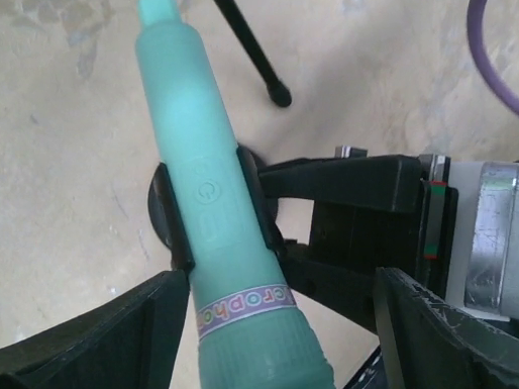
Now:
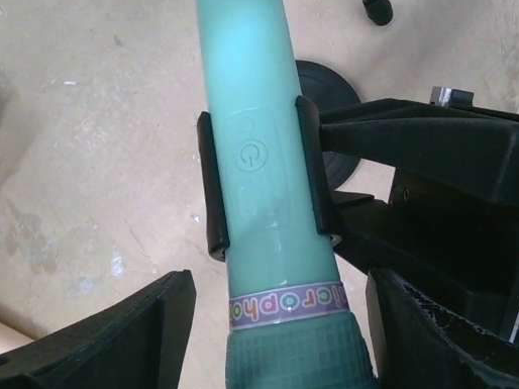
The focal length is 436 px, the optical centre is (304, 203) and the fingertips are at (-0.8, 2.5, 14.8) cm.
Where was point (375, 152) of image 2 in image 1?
[300, 189]
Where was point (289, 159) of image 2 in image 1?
[238, 192]
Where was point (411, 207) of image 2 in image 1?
[329, 242]
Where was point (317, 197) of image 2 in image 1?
[264, 219]
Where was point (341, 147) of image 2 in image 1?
[273, 188]
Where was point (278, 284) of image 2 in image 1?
[241, 288]
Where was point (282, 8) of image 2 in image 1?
[215, 82]
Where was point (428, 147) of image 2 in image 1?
[337, 182]
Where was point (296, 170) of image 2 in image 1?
[244, 200]
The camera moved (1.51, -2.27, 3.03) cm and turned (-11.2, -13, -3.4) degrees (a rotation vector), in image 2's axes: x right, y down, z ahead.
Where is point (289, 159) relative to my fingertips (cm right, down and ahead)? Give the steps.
In image 1: (238, 192)
Lens distortion: small
With the camera's turn undone = (238, 192) rotated by (11.2, 13, 3.4) degrees = (341, 104)
Parallax in y = 104 − 159 = -55 px
Pixels from centre = 104 − 203 = -99 px
Depth = (focal length × move down − pixels from centre × move ahead) / parallax = (436 × (-2.27) − (-99) × 3.03) / (-55) = (-989.72 − (-299.97)) / (-55) = -689.75 / (-55) = 12.5 cm
Right of the camera = (x − centre x) × depth / focal length = (289 − 304) × 12.5 / 436 = -0.4 cm
Down from the camera = (y − centre y) × depth / focal length = (159 − 203) × 12.5 / 436 = -1.3 cm
Offset = (right, down, depth) − fingertips = (-0.4, -1.3, 12.5) − (-0.8, 2.5, 14.8) = (0.4, -3.8, -2.3) cm
Is that point where the fingertips would close? no
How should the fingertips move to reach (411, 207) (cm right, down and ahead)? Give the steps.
In image 1: (329, 242)
Lens distortion: small
With the camera's turn undone = (329, 242) rotated by (11.2, 13, 3.4) degrees = (432, 161)
Parallax in y = 161 − 207 = -46 px
Pixels from centre = 161 − 203 = -42 px
Depth = (focal length × move down − pixels from centre × move ahead) / parallax = (436 × (-2.27) − (-42) × 3.03) / (-46) = (-989.72 − (-127.26)) / (-46) = -862.46 / (-46) = 18.7 cm
Right of the camera = (x − centre x) × depth / focal length = (411 − 304) × 18.7 / 436 = 4.6 cm
Down from the camera = (y − centre y) × depth / focal length = (207 − 203) × 18.7 / 436 = 0.2 cm
Offset = (right, down, depth) − fingertips = (4.6, 0.2, 18.7) − (-0.8, 2.5, 14.8) = (5.4, -2.3, 3.9) cm
Is that point where the fingertips would close? no
